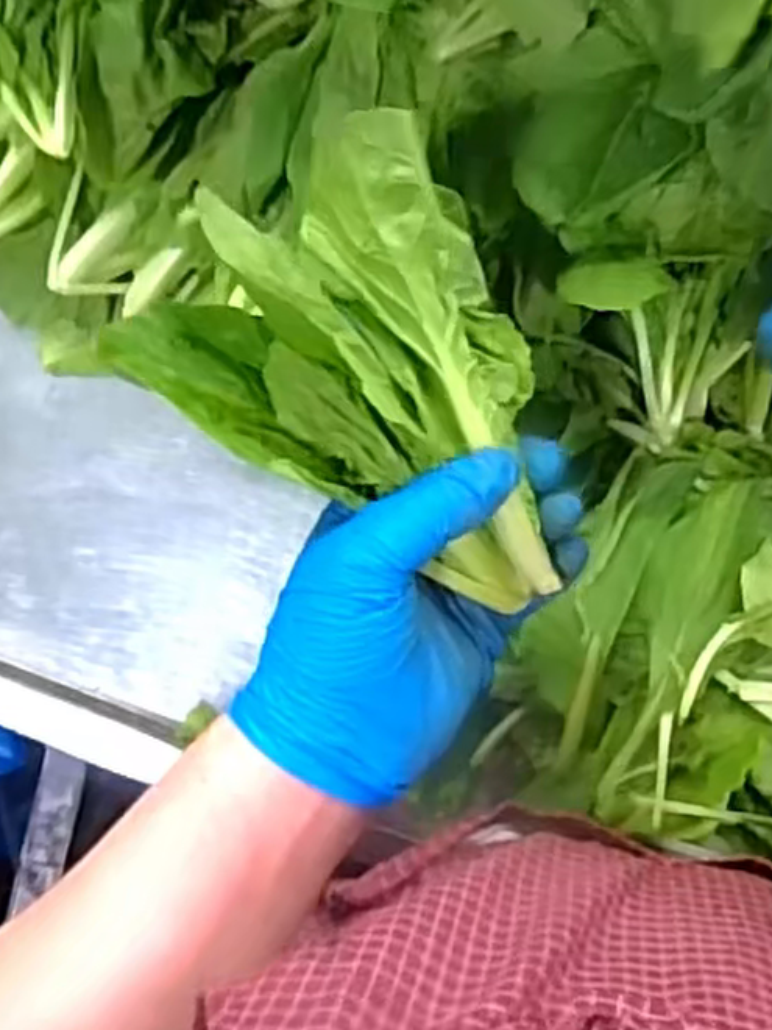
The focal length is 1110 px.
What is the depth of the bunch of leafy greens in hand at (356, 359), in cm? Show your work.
Edge pixels: (150, 307), (562, 586)
Physical span ~ 16.3 cm
Span in the image = sqrt((562 - 150)**2 + (586 - 307)**2) = 498 px
Depth = focal length * physical span / span in the image = 1110 * 16.3 / 498 = 36.3 cm
